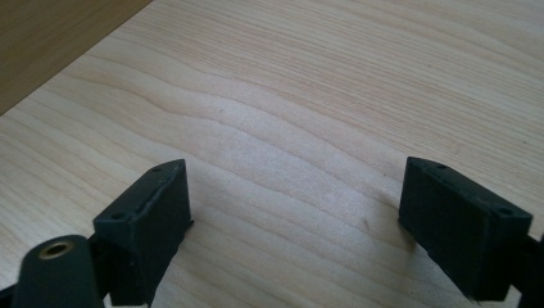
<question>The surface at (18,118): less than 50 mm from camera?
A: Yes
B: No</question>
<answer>B</answer>
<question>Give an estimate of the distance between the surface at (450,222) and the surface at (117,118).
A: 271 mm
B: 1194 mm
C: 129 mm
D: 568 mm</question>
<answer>C</answer>
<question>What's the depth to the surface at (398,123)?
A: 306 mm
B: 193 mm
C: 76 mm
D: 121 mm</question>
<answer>D</answer>
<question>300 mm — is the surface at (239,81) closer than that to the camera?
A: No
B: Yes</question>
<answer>B</answer>
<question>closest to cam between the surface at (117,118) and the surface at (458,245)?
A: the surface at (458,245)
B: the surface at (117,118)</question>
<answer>A</answer>
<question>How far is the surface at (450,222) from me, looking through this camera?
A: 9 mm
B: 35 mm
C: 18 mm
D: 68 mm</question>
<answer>D</answer>
